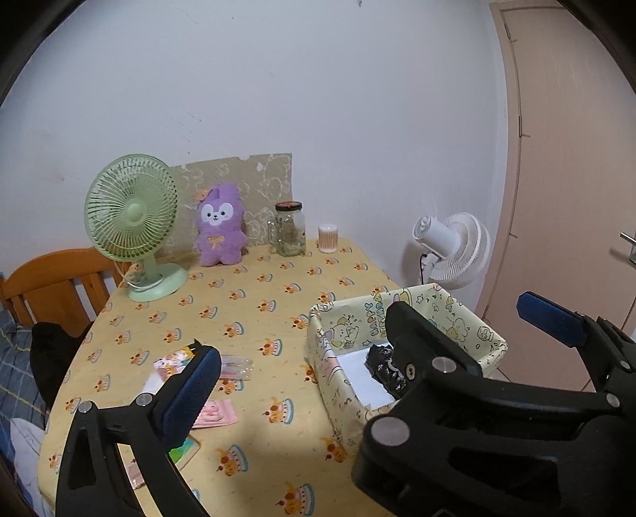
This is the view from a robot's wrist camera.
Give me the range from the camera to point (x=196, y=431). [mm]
222 mm
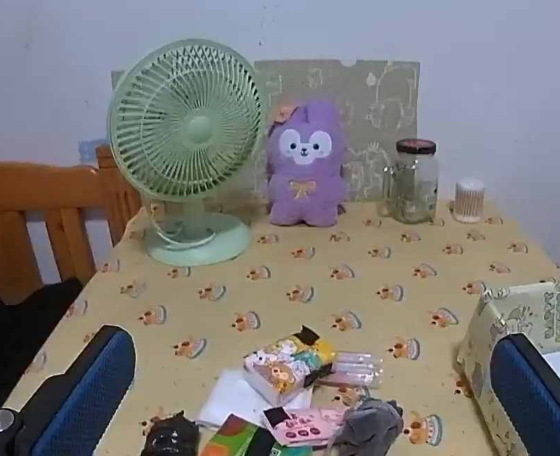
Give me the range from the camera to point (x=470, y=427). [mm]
327 mm
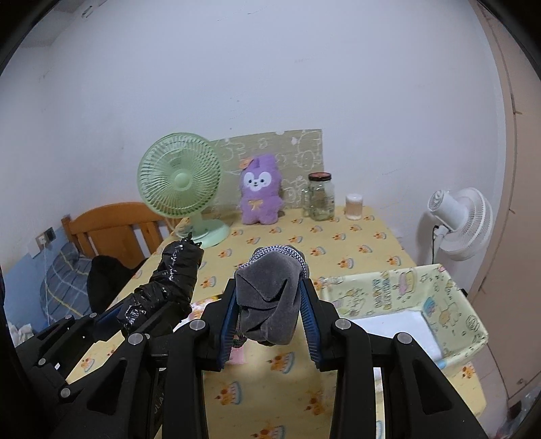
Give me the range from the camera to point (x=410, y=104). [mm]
516 mm
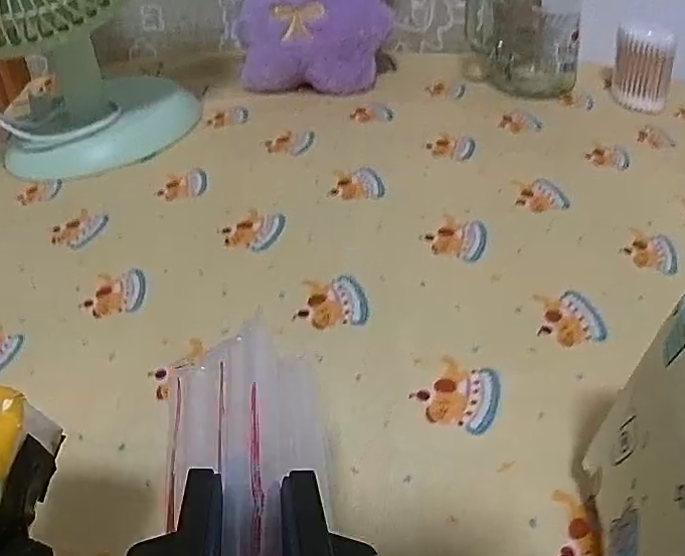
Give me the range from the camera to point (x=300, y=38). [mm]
493 mm
